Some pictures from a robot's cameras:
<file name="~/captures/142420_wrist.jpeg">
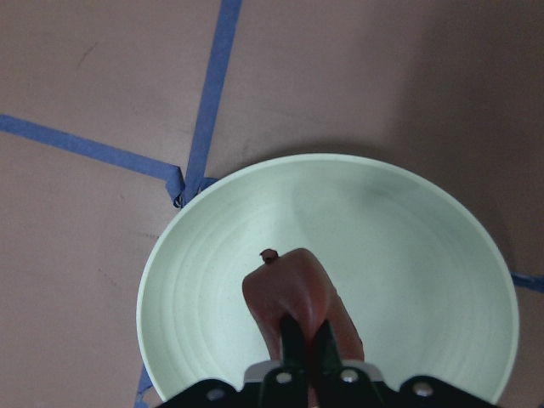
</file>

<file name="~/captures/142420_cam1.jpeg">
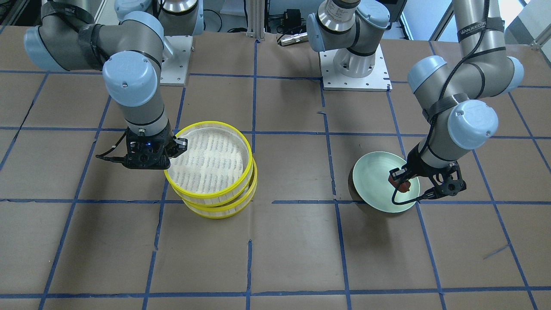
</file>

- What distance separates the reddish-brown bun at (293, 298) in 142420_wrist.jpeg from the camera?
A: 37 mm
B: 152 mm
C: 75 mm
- B: 152 mm
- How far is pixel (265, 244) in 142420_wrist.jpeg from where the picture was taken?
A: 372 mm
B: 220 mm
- B: 220 mm
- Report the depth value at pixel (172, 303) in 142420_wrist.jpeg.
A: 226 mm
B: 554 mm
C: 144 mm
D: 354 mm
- A: 226 mm
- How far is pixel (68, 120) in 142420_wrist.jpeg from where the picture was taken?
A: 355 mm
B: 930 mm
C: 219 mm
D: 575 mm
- C: 219 mm
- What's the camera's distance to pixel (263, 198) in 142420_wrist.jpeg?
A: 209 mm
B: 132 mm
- A: 209 mm
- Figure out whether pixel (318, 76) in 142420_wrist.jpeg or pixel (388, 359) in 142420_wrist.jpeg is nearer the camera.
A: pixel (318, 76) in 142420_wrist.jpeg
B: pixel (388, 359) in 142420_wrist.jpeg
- A: pixel (318, 76) in 142420_wrist.jpeg
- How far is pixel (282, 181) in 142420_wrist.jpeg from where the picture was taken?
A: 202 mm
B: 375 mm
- A: 202 mm
